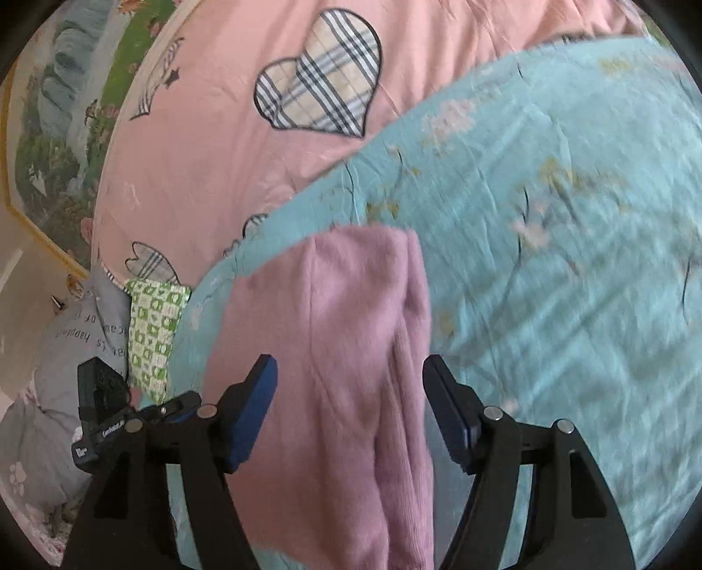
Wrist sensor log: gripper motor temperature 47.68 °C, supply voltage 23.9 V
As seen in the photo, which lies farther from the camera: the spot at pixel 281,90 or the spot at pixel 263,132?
the spot at pixel 263,132

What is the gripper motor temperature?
47.68 °C

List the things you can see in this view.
Folded cloth, bedding, patterned fabrics, framed picture, gripper fingers

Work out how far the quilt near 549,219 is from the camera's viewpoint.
approx. 12.7 centimetres

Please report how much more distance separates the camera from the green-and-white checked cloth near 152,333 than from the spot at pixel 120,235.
approx. 10.8 centimetres

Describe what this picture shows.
A gripper's two dark fingers are over a folded mauve cloth lying on blue floral bedding, with pink heart-patterned fabric behind it.

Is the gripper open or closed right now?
The gripper is open.

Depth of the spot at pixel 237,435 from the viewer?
approx. 6.9 centimetres

